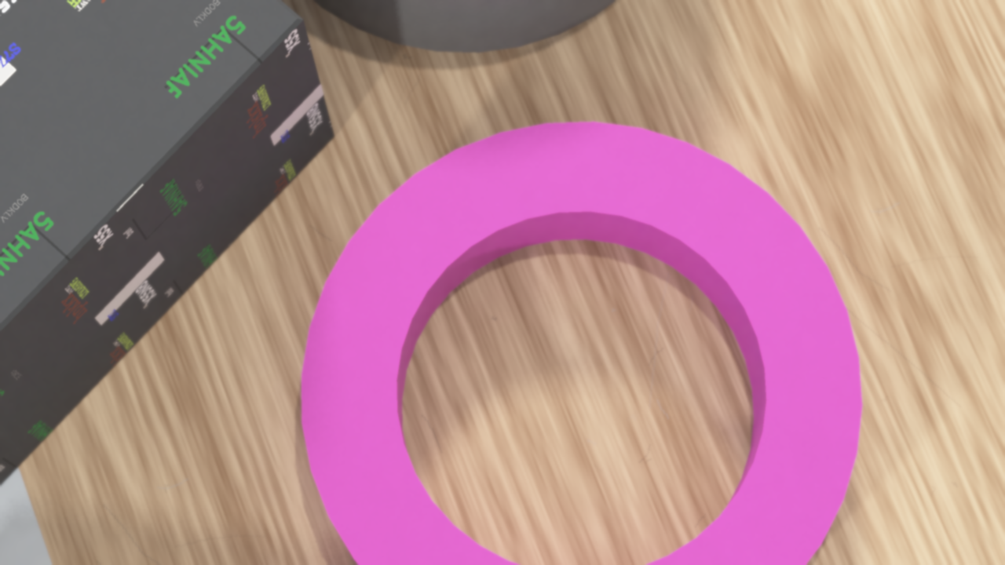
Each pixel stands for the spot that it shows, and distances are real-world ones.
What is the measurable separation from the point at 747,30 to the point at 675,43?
1.7 cm

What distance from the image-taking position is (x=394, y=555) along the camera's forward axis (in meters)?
0.439

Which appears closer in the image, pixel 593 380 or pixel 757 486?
pixel 757 486

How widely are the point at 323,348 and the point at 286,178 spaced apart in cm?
4.7

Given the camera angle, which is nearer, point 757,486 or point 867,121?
point 757,486

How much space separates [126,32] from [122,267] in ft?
0.157

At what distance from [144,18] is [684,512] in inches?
6.12

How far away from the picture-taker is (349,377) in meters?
0.447

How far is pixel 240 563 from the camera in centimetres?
46.3

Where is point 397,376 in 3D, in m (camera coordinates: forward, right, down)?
(0.448, -0.022, 0.019)

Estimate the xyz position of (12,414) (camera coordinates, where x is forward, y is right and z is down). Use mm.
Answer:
(437, -99, 27)

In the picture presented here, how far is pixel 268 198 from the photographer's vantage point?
1.560 feet

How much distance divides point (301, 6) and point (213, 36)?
0.085 meters

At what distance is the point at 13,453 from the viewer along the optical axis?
457 mm

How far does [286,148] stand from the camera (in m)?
0.460

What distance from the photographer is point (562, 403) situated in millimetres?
470

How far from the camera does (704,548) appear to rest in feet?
1.440

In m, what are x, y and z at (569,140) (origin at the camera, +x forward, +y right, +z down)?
(0.458, 0.014, -0.030)

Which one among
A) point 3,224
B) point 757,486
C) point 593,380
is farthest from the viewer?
point 593,380

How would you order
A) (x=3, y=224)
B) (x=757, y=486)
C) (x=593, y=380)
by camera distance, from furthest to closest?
(x=593, y=380)
(x=757, y=486)
(x=3, y=224)

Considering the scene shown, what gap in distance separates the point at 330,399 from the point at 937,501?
13.2cm

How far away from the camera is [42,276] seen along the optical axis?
39.8 centimetres

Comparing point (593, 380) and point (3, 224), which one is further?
point (593, 380)
